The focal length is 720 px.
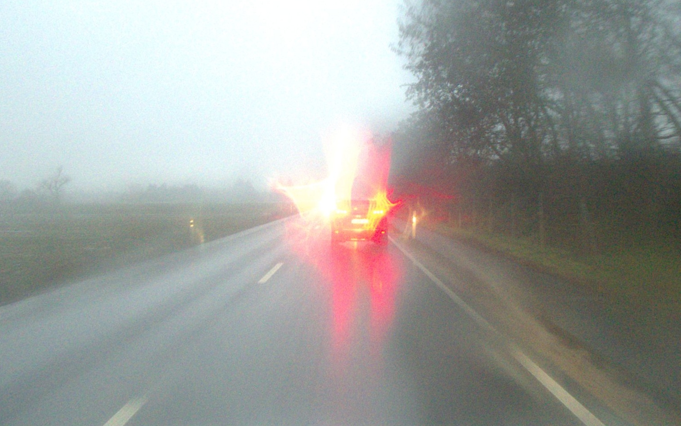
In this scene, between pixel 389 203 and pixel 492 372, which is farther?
pixel 389 203

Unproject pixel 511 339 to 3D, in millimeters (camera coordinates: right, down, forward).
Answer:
(1889, 1333, 7933)

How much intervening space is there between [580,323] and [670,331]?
1.17m

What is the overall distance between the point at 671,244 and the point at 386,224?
778 centimetres

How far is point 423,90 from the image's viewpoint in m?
35.5

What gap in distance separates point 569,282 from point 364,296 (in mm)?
6927

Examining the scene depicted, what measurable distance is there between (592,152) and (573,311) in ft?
50.0

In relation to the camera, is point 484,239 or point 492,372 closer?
point 492,372

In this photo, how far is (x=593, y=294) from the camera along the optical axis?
13932 mm

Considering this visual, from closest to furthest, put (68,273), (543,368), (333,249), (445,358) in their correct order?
(543,368) < (445,358) < (68,273) < (333,249)

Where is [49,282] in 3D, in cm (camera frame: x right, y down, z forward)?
(-602, 136, 1518)

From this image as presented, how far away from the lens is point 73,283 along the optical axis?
14.9m

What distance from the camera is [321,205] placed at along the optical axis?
70.0 ft

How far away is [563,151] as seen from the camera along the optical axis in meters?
29.1

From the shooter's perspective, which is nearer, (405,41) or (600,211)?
(405,41)

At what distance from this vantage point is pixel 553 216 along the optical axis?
27954 mm

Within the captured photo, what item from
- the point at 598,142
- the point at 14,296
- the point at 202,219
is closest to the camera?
the point at 14,296

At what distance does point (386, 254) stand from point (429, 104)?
48.8 feet

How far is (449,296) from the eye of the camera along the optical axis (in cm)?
1192

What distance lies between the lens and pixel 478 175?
175ft

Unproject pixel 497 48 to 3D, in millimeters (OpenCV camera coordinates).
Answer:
(4842, -4858, 22091)

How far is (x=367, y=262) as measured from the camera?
21390 mm

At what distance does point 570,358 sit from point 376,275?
13.6m
